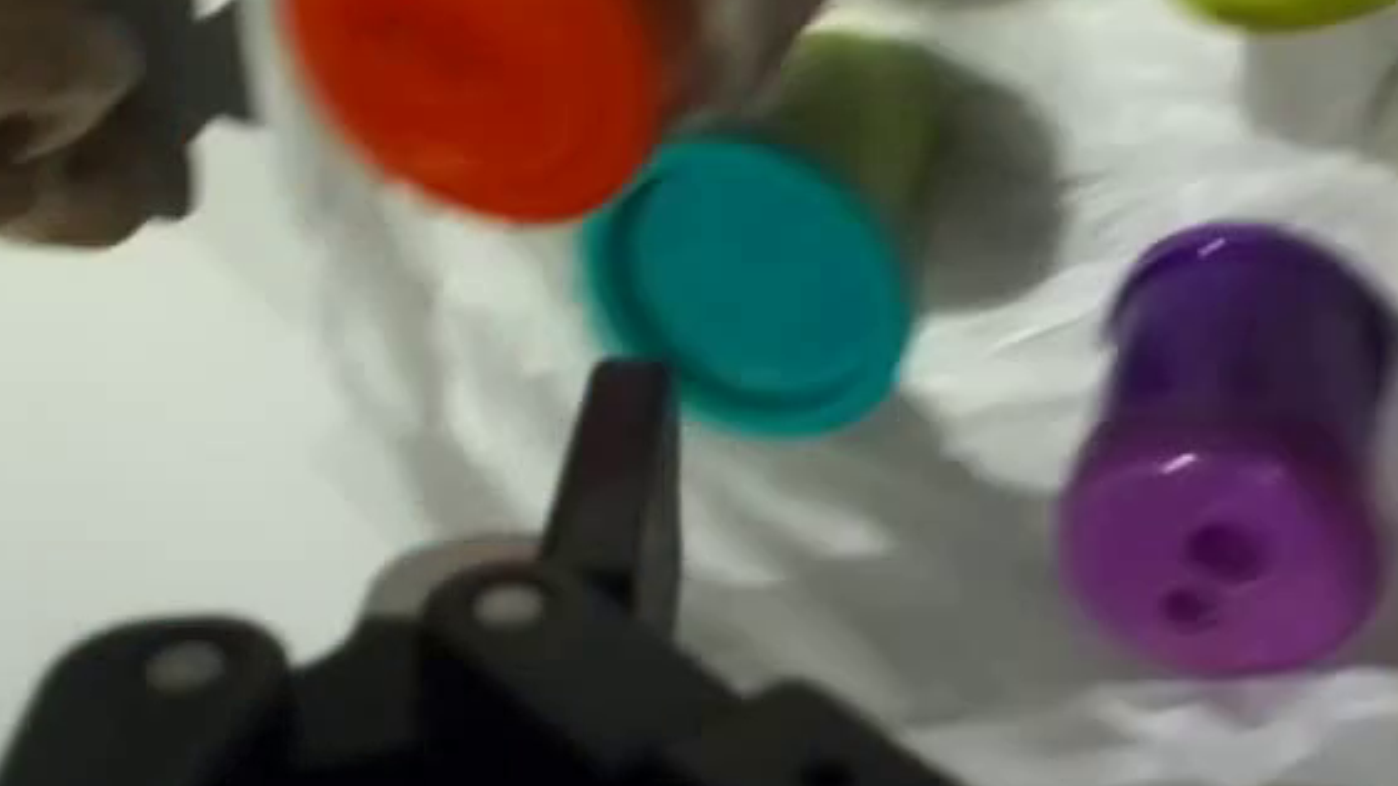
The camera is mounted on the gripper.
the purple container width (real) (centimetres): 4
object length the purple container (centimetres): 7
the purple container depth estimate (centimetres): 26
